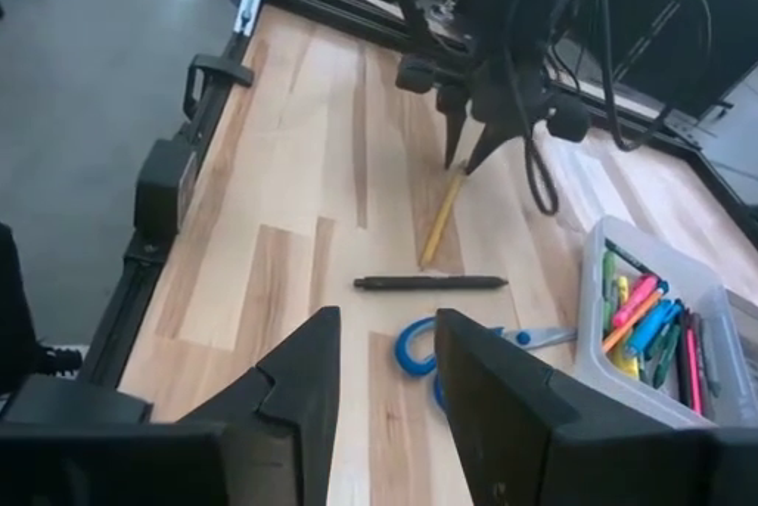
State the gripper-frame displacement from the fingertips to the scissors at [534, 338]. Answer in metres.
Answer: 0.142 m right; 0.151 m down; 0.237 m forward
